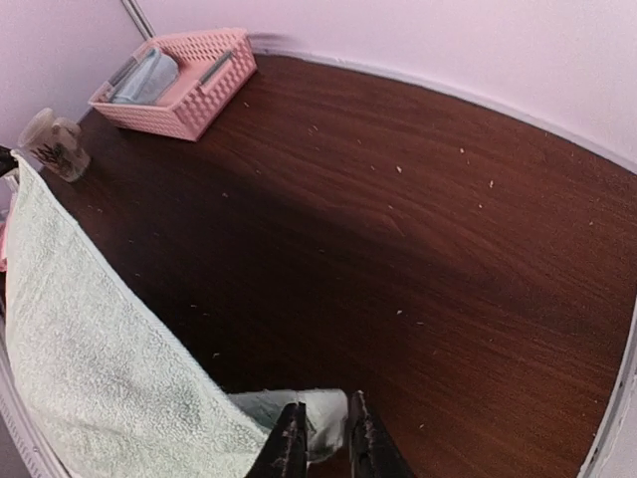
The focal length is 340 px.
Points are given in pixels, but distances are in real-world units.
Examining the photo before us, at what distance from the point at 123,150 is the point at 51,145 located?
14.9 centimetres

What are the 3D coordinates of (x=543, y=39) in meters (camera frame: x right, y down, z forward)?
(0.275, -0.246, 0.307)

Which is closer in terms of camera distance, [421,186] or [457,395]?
[457,395]

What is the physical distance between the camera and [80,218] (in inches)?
19.63

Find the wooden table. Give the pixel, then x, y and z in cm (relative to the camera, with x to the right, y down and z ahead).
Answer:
(418,229), at (10.5, -0.8, 36.3)

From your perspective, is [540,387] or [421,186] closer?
[540,387]

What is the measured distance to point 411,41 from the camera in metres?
0.434

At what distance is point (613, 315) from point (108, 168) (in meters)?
0.803

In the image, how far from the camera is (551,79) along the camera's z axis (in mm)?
344

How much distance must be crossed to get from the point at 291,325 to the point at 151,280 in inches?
8.03

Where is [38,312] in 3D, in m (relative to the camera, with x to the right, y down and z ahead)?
(-0.222, 0.058, 0.192)

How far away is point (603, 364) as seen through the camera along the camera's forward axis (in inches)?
9.75

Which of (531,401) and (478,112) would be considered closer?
(531,401)

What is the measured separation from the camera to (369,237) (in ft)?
1.215

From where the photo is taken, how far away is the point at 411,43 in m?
0.437

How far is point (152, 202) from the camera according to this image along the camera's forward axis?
0.469 metres

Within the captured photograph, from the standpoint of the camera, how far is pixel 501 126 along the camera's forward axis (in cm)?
40.9

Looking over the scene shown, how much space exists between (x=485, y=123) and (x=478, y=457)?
0.409 meters
